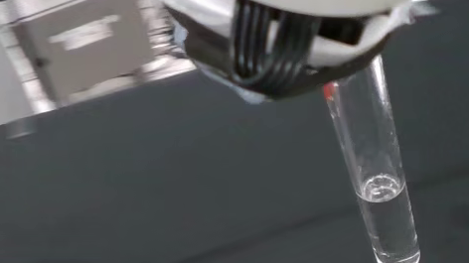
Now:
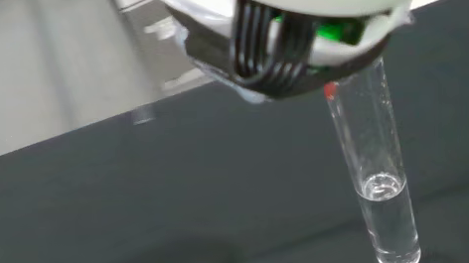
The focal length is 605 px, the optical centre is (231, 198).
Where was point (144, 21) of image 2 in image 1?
[49, 30]
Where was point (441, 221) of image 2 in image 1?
[311, 248]
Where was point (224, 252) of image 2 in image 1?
out of view
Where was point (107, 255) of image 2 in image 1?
out of view
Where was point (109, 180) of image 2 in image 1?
out of view
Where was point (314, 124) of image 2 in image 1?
[198, 144]
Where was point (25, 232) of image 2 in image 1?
out of view
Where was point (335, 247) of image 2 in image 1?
out of view
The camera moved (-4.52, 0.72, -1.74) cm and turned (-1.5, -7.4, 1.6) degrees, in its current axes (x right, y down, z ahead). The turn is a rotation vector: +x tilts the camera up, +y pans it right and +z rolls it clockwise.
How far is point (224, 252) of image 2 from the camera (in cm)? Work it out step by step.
Match in image 1: out of view, so can't triangulate
Depth ≈ 57.2 cm
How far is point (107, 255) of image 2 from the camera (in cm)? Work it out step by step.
Match in image 1: out of view, so can't triangulate
Depth ≈ 61.1 cm
